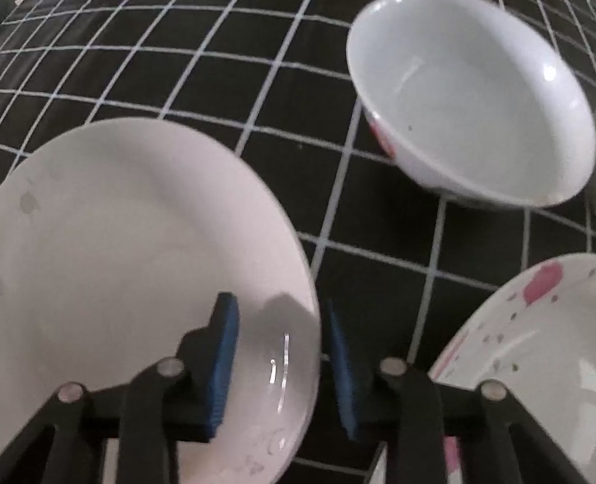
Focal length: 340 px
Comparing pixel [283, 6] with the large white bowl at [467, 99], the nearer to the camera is the large white bowl at [467, 99].
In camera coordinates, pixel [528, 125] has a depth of 11.0 cm.
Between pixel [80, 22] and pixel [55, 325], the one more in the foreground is pixel [55, 325].
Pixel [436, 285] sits 11.7 cm from the camera.
